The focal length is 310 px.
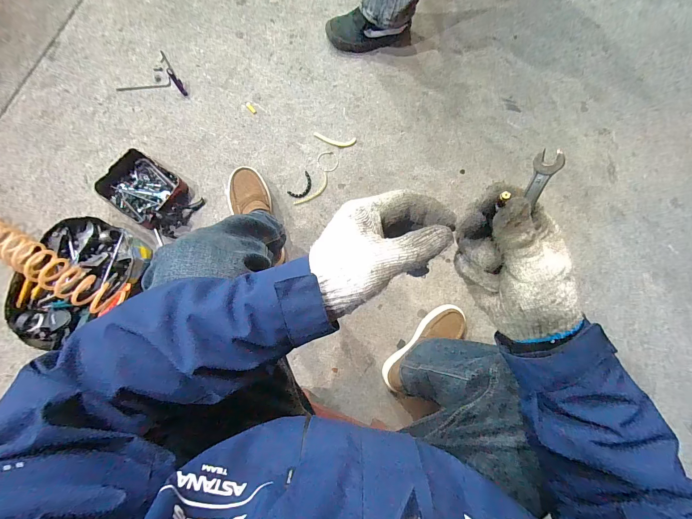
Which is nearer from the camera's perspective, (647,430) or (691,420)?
(647,430)

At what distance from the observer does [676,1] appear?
1.054 metres

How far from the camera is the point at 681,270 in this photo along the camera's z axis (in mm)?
959

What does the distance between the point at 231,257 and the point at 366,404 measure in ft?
2.101

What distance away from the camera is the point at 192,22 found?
33.54 inches

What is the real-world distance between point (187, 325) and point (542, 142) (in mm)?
1099

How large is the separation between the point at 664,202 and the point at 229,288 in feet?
4.367

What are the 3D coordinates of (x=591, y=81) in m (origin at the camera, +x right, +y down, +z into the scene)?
(0.806, -0.584, 1.015)

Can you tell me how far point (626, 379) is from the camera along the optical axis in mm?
281

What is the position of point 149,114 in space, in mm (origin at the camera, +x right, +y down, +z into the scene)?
(-517, -383, 814)

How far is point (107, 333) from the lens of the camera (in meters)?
0.261

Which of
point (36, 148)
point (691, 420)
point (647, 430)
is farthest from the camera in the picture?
point (691, 420)

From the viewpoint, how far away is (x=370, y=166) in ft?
2.938

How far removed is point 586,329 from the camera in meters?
0.254

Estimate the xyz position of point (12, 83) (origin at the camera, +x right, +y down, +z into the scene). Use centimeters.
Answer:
(-82.3, -43.3, 76.3)

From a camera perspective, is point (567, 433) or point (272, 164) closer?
point (567, 433)

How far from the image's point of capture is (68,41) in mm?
790

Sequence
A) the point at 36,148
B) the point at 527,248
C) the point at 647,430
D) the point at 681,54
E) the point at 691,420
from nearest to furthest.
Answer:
the point at 527,248 < the point at 647,430 < the point at 36,148 < the point at 691,420 < the point at 681,54

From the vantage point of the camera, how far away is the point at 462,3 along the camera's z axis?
3.141 ft

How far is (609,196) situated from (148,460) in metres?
1.269

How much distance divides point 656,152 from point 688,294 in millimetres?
456

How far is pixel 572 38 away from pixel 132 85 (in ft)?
4.399

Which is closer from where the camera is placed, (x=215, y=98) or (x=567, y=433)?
(x=567, y=433)
